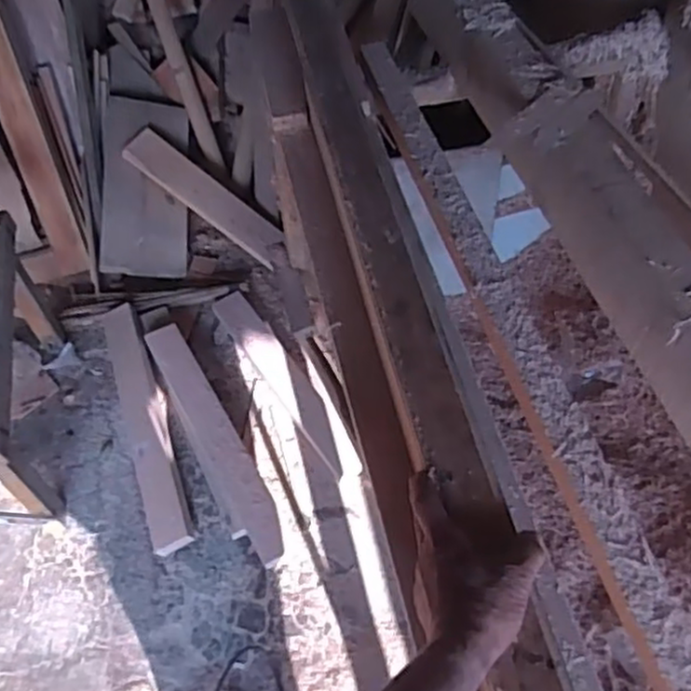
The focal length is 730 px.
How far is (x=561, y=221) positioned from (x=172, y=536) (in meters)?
0.896

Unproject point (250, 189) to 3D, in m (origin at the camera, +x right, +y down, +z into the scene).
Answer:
(-0.237, -0.387, 1.816)

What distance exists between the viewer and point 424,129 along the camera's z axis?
3.642 ft

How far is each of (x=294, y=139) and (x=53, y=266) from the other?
0.976 meters

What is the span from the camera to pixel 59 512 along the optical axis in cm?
141.7

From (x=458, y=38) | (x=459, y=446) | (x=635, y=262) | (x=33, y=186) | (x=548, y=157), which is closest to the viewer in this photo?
(x=459, y=446)

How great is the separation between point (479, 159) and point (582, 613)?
33.08 inches

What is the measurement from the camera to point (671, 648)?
0.670 meters

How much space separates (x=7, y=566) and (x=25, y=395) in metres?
0.369

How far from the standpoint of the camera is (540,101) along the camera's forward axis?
995 mm

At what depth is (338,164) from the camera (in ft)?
2.862

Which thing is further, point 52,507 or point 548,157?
point 52,507

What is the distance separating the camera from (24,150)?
5.390ft

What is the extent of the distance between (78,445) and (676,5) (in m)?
1.367

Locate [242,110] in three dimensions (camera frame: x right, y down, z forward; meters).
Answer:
(-0.269, -0.615, 1.915)

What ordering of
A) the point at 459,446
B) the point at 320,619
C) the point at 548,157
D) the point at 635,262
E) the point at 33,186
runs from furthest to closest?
the point at 33,186 > the point at 320,619 > the point at 548,157 > the point at 635,262 > the point at 459,446

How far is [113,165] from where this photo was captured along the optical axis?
1.738 m

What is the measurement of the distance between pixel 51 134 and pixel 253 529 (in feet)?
3.500

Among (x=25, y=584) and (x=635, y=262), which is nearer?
(x=635, y=262)

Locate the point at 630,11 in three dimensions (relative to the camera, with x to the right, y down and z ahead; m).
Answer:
(0.526, -0.617, 1.353)

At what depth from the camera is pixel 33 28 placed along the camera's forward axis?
1671 millimetres

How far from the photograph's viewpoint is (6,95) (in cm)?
157.3

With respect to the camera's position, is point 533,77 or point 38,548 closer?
point 533,77
